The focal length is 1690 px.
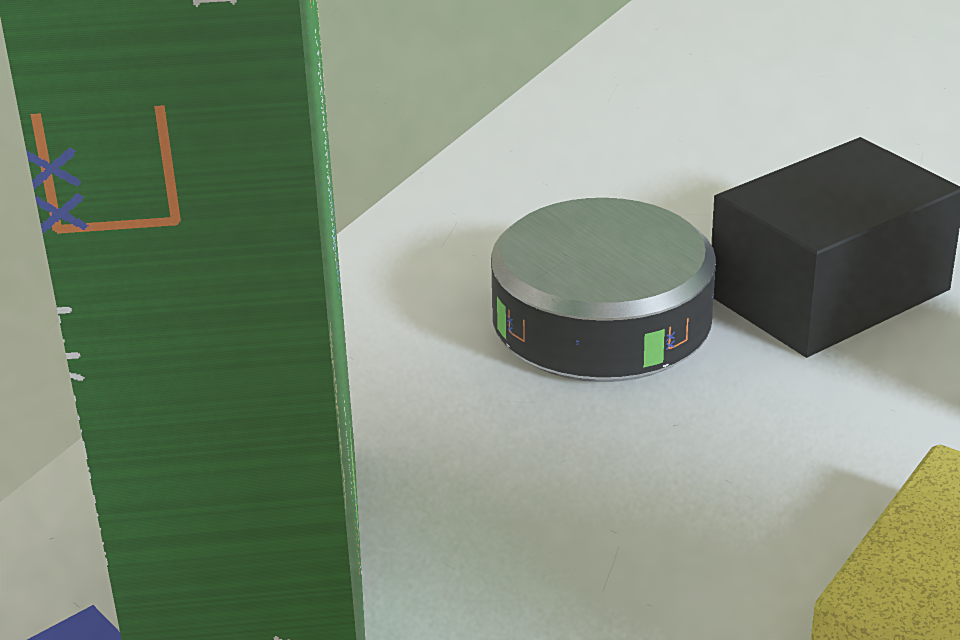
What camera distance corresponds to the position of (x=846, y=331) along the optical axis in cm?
64.2

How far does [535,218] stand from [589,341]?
69 mm

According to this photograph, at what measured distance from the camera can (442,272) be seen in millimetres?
693

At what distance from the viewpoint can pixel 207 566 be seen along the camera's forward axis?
36.3 centimetres

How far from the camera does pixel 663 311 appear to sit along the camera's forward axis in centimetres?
61.0

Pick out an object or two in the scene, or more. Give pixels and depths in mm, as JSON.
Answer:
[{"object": "can", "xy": [602, 289], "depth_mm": 614}]

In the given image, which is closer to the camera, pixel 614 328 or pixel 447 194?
pixel 614 328

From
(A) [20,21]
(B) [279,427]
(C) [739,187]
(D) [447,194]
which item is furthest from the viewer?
(D) [447,194]

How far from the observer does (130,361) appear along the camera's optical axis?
13.10 inches

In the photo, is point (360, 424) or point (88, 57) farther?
point (360, 424)

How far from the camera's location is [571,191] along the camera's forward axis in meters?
0.75

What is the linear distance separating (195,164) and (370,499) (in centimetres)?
27.8

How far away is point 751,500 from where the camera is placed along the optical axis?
56.8cm

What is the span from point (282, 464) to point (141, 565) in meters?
0.04

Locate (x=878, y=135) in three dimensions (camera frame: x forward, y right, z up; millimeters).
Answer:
(784, 185, 86)

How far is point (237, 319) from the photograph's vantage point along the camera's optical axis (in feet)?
1.08

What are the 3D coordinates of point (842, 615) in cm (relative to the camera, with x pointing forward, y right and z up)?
(48.5, 10.4, -8.5)

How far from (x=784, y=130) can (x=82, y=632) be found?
1.455 feet
